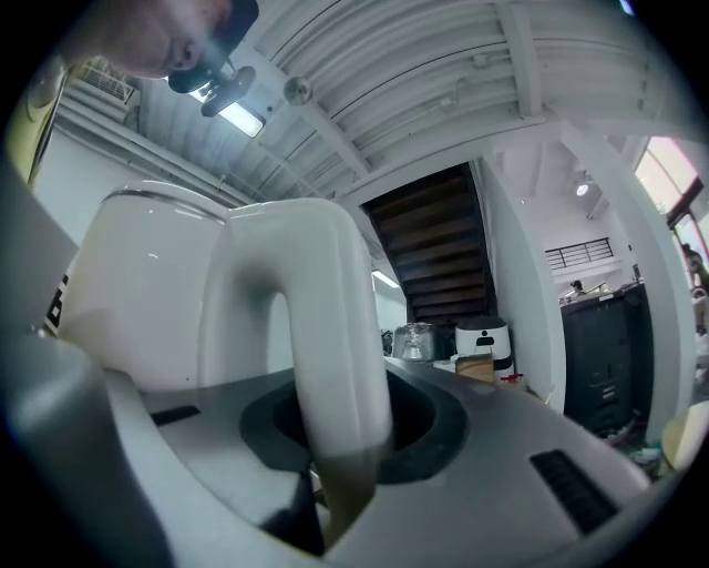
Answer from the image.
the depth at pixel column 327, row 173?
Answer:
Pixel column 327, row 173 is at a depth of 178.3 centimetres.
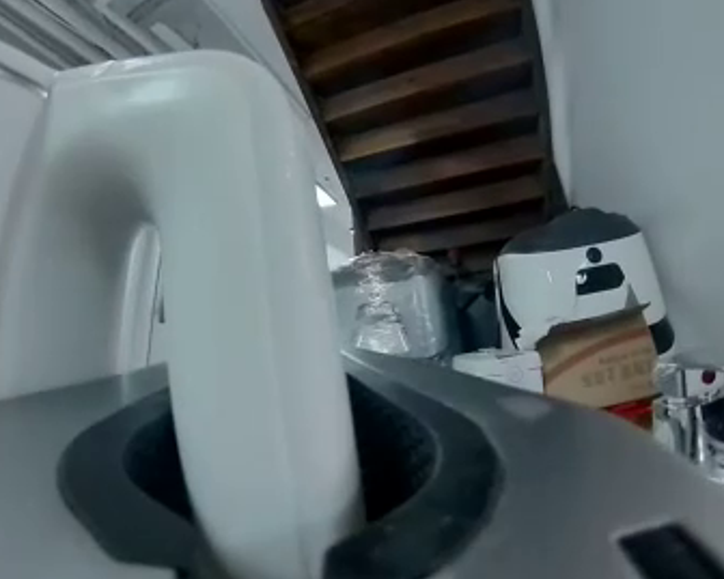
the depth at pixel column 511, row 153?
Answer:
Pixel column 511, row 153 is at a depth of 181.1 centimetres.
